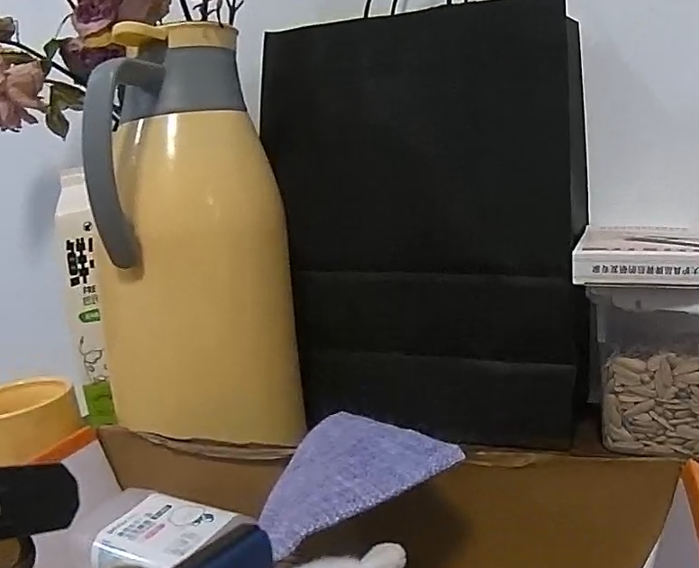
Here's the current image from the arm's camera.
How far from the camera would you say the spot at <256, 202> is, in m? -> 0.432 meters
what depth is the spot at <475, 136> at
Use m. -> 0.455 meters
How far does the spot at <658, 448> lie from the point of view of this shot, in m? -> 0.414 meters
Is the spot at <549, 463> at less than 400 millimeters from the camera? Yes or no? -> yes
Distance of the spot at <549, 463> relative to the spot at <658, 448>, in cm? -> 18.6 centimeters
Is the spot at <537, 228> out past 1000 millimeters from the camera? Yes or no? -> no
